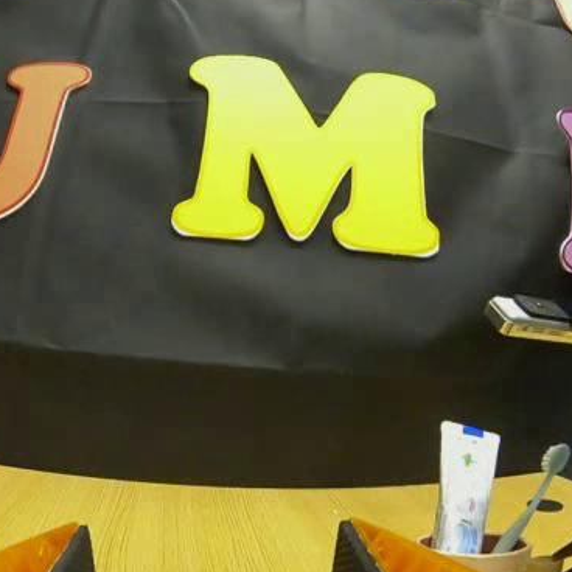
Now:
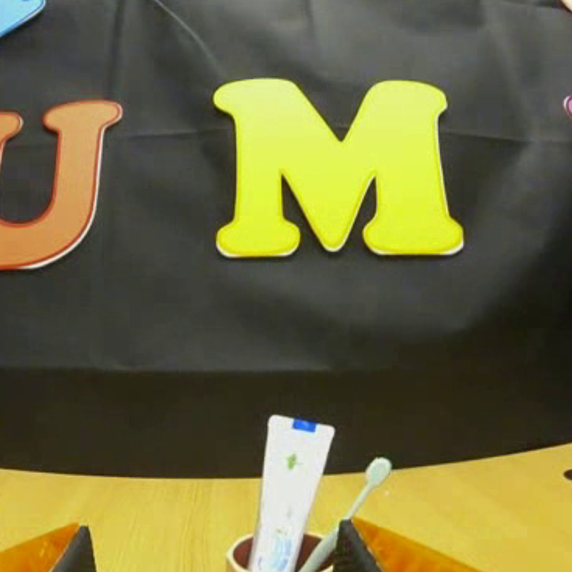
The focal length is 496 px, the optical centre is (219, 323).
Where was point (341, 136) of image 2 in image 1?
[320, 121]
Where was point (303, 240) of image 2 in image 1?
[267, 225]
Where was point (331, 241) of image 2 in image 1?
[297, 230]
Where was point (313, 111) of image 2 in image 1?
[293, 93]
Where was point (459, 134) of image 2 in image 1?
[444, 135]
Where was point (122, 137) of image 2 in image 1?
[86, 101]
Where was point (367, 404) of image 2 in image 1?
[314, 412]
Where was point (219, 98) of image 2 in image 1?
[196, 70]
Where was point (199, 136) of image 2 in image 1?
[169, 107]
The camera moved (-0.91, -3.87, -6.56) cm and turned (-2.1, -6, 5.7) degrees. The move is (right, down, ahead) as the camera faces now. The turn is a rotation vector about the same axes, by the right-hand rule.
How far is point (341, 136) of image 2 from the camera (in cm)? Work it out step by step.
Match in image 1: (320, 121)
Lens distortion: too large to triangulate
Depth by eye ~ 63.3 cm
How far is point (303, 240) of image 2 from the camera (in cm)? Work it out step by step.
Match in image 1: (267, 225)
Lens distortion: too large to triangulate
Depth by eye ~ 63.8 cm
